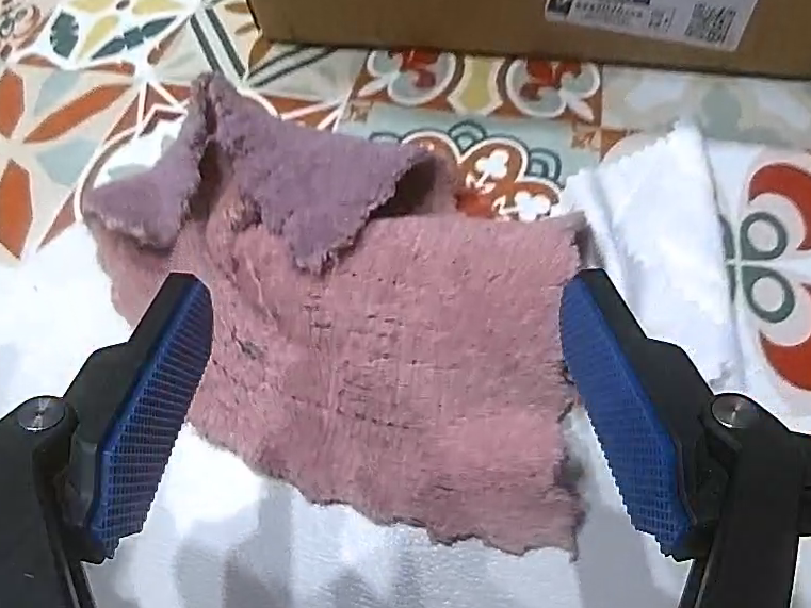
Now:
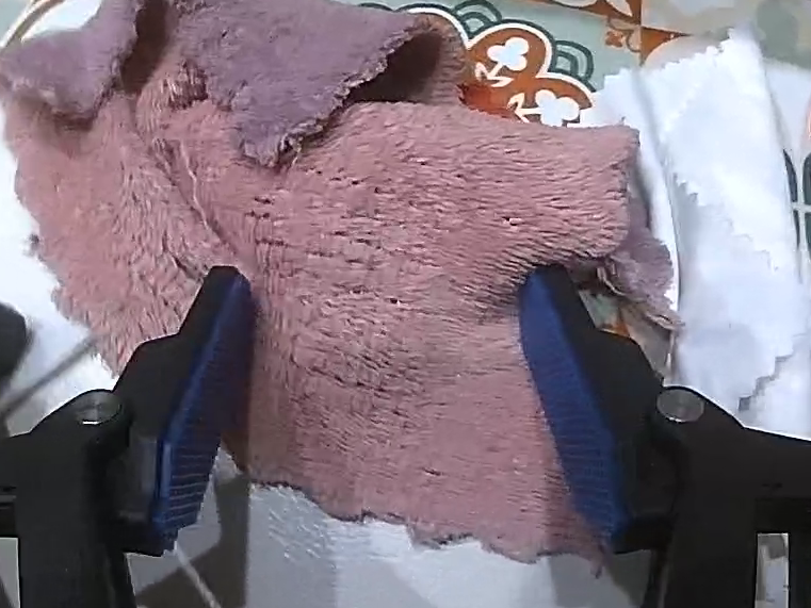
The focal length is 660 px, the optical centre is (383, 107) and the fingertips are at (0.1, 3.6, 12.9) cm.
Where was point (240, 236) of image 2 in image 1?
[297, 324]
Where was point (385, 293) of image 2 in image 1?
[406, 356]
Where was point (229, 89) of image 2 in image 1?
[280, 218]
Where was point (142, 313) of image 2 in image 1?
[217, 389]
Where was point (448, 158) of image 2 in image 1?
[447, 253]
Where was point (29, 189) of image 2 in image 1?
[123, 300]
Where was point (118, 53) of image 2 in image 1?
[188, 194]
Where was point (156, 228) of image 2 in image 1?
[226, 323]
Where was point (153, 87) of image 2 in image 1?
[218, 216]
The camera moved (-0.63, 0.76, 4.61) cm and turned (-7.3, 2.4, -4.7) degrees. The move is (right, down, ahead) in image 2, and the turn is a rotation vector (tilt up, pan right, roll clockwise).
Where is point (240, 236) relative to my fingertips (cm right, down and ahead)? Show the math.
Same point in image 1: (297, 324)
Lens distortion: too large to triangulate
Depth ≈ 11.9 cm
Right of the camera = (x - centre x) * depth / focal length = (240 - 383) * 11.9 / 660 = -2.6 cm
Down from the camera = (y - centre y) * depth / focal length = (236 - 107) * 11.9 / 660 = 2.3 cm
Offset = (right, down, depth) - fingertips = (-2.6, 2.3, 11.9) - (0.1, 3.6, 12.9) = (-2.7, -1.3, -1.0) cm
If I closed now, would that point be between the fingertips? maybe
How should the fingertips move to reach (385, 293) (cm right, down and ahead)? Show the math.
Same point in image 1: (406, 356)
Lens distortion: too large to triangulate
Depth ≈ 11.0 cm
Right of the camera = (x - centre x) * depth / focal length = (385 - 383) * 11.0 / 660 = 0.0 cm
Down from the camera = (y - centre y) * depth / focal length = (293 - 107) * 11.0 / 660 = 3.1 cm
Offset = (right, down, depth) - fingertips = (0.0, 3.1, 11.0) - (0.1, 3.6, 12.9) = (-0.1, -0.5, -1.9) cm
If I closed now, would that point be between the fingertips? yes
